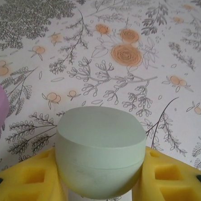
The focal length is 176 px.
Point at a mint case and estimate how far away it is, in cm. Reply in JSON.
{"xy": [101, 152], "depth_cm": 6.0}
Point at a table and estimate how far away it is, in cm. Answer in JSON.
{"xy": [130, 52], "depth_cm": 22.3}
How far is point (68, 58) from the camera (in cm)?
20.2
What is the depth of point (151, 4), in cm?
30.4
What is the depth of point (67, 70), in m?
0.192
